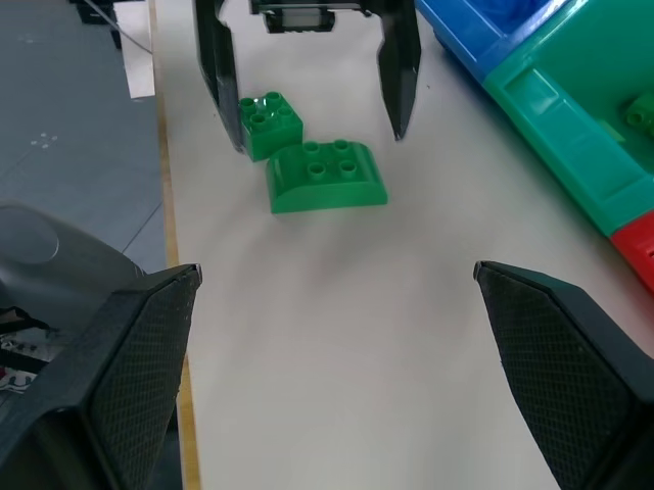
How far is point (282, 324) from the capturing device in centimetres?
18.0

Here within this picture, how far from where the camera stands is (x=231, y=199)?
0.217 m

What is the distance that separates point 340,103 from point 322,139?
36mm

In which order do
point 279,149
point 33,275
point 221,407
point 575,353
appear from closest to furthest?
point 575,353, point 221,407, point 279,149, point 33,275

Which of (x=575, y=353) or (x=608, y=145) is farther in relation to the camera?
(x=608, y=145)

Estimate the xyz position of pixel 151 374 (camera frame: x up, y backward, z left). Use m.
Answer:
(-0.024, -0.073, 0.031)

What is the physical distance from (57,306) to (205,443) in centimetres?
26.0

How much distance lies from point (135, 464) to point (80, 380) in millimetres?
19

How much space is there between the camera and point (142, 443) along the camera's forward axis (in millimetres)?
69

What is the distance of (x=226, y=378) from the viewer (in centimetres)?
16.4

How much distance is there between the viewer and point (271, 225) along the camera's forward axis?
21.0 centimetres

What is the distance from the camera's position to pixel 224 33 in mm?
170

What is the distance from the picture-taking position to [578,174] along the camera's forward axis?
19.8cm

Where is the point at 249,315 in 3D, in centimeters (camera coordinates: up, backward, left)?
(-3.2, -18.0, 3.2)

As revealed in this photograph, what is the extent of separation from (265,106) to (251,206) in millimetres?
61

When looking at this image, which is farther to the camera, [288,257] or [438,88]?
[438,88]

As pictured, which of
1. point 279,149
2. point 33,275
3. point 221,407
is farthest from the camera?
point 33,275

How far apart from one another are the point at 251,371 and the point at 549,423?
0.120m

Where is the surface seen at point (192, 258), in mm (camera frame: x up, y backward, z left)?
(-7, -193, 62)

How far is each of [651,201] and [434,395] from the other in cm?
12.8

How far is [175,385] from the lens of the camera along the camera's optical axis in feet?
0.278

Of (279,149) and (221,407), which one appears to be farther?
(279,149)

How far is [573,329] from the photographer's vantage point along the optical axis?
0.067 m
